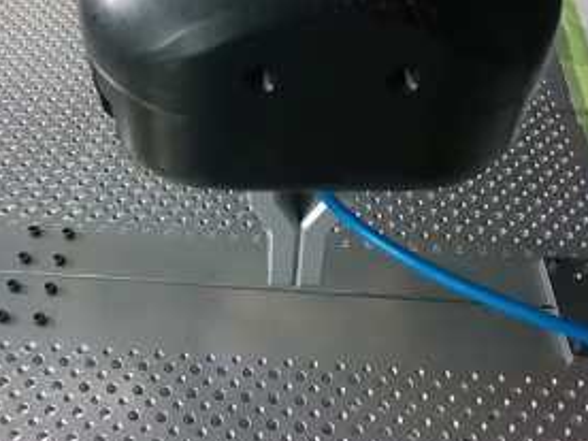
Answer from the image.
point (126,414) range from camera (inches): 18
farther object (point (103,184) | point (378,367)): point (103,184)
depth difference (point (5,77) farther than point (431,437)) (inches): 9
point (271,290) depth (inches): 21
measured depth of point (86,67) (inches): 29
point (103,184) to point (431,437) dist (inches): 14
